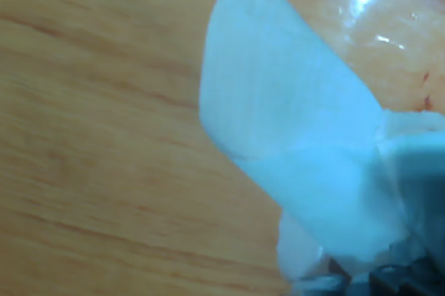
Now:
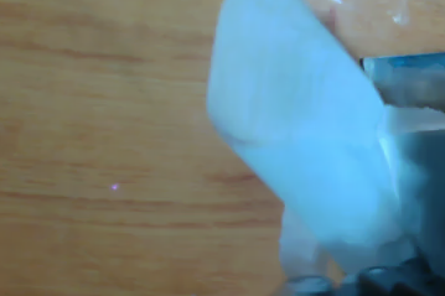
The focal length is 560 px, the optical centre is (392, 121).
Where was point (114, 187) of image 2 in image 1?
[176, 237]
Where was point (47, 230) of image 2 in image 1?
[98, 270]
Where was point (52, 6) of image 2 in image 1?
[156, 51]
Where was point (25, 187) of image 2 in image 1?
[86, 223]
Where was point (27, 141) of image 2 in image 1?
[100, 177]
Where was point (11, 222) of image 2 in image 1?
[63, 256]
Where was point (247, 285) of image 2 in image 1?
out of view
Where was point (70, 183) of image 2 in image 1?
[132, 226]
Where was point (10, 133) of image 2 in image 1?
[84, 166]
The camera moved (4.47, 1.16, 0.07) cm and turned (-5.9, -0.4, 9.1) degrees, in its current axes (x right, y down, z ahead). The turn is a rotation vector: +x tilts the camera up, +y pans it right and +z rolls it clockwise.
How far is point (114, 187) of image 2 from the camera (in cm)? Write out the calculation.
Match in image 1: (176, 237)
Lens distortion: small
Corrected for the turn = (176, 237) rotated by (5.9, 0.4, -9.1) degrees = (201, 209)
Parallax in x = 201 - 114 = 87 px
Pixels from centre = 201 - 392 = -191 px
Depth = (focal length * move right - pixels from centre * move ahead) / parallax = (560 * 4.47 - (-191) * 0.07) / 87 = (2503.2 - (-13.37)) / 87 = 2516.57 / 87 = 28.9 cm
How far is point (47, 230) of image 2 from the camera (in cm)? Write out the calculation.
Match in image 1: (98, 270)
Lens distortion: small
Corrected for the turn = (98, 270) rotated by (5.9, 0.4, -9.1) degrees = (132, 252)
Parallax in x = 132 - 47 = 85 px
Pixels from centre = 132 - 392 = -260 px
Depth = (focal length * move right - pixels from centre * move ahead) / parallax = (560 * 4.47 - (-260) * 0.07) / 85 = (2503.2 - (-18.2)) / 85 = 2521.4 / 85 = 29.7 cm
